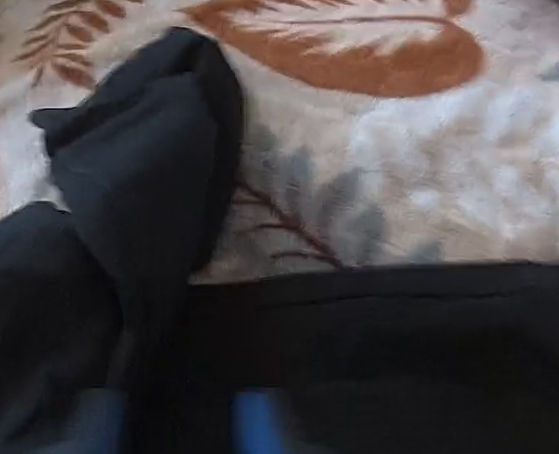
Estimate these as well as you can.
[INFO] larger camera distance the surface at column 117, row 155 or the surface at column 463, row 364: surface at column 117, row 155
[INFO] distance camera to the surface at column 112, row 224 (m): 0.158
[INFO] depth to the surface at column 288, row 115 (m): 0.226
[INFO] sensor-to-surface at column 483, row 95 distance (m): 0.206
